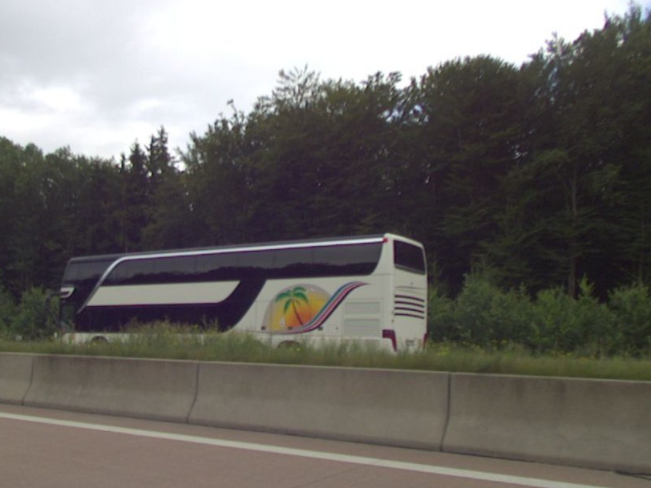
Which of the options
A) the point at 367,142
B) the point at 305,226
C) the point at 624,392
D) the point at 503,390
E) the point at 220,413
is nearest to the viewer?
the point at 624,392

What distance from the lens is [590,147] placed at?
2452 inches

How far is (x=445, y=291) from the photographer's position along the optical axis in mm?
21414

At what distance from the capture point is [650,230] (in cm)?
6374

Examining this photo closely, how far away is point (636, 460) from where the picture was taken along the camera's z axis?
7.65 m

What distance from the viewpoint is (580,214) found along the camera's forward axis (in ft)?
209

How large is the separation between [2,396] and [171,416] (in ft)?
12.4

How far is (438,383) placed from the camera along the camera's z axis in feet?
29.0

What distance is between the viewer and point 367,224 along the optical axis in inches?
2791

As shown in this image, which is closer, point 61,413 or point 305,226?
point 61,413

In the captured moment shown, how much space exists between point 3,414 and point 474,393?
6.76 m

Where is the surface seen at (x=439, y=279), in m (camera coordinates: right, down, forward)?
(2.86, 0.91, 21.51)

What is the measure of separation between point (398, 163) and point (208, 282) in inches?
1927

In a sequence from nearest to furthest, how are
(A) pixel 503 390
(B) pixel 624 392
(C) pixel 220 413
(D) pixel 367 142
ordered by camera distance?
(B) pixel 624 392 < (A) pixel 503 390 < (C) pixel 220 413 < (D) pixel 367 142

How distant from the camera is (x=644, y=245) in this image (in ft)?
209

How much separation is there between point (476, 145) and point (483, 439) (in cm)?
6040

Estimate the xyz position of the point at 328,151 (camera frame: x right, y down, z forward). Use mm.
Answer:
(4, -8130, 74917)

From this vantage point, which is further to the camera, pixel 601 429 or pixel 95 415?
pixel 95 415

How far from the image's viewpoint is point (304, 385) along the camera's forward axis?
9668mm

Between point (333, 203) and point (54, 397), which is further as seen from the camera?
point (333, 203)

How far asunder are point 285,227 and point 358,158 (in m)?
9.30

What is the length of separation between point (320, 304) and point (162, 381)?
41.1 ft

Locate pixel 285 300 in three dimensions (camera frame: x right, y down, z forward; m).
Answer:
(-1.22, 1.61, 23.69)
